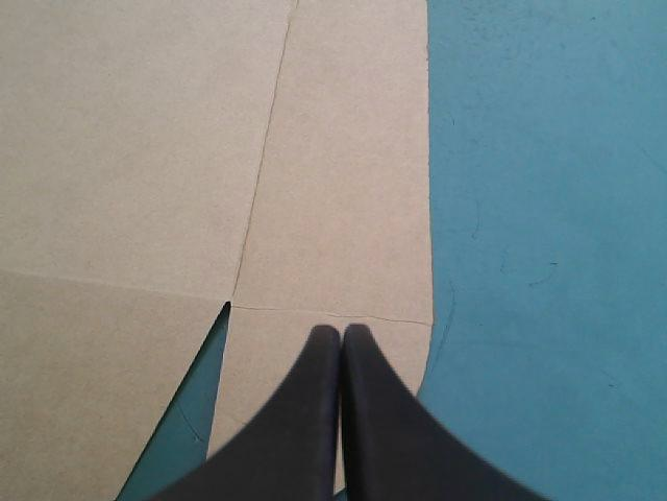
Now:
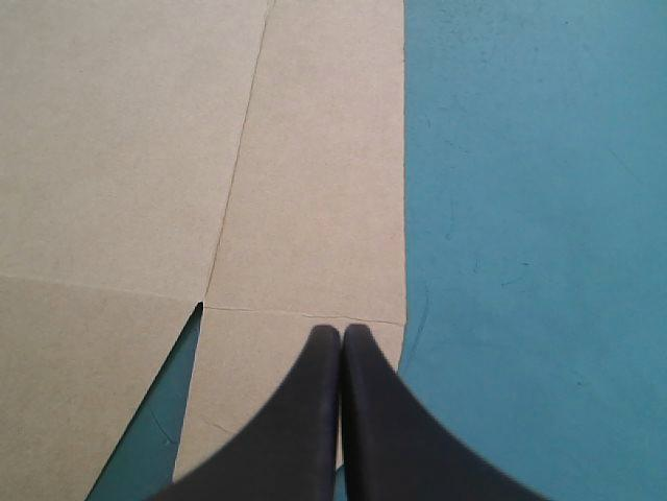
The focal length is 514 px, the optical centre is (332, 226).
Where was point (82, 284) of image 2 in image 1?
[113, 283]
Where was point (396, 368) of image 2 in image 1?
[422, 368]
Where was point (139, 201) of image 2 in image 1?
[166, 202]
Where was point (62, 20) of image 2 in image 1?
[89, 24]
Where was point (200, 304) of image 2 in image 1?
[228, 303]
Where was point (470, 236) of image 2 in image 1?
[497, 235]
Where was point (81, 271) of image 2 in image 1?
[112, 271]
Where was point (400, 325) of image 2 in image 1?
[427, 324]
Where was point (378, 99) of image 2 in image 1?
[402, 98]
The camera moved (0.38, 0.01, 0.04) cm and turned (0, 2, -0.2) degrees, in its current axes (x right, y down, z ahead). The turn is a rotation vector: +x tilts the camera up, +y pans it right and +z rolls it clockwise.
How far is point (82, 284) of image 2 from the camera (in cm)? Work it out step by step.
Same point in image 1: (113, 283)
Lens distortion: small
With the camera's turn undone = (113, 283) rotated by (0, -2, 0.2) degrees = (91, 283)
Shift in x = 91 - 82 = 9 px, too small to triangulate
Estimated depth ≈ 25.4 cm
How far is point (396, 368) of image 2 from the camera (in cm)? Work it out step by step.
Same point in image 1: (422, 368)
Lens distortion: small
With the camera's turn undone = (422, 368) rotated by (0, -2, 0.2) degrees = (403, 368)
Shift in x = 403 - 396 = 7 px, too small to triangulate
Estimated depth ≈ 24.5 cm
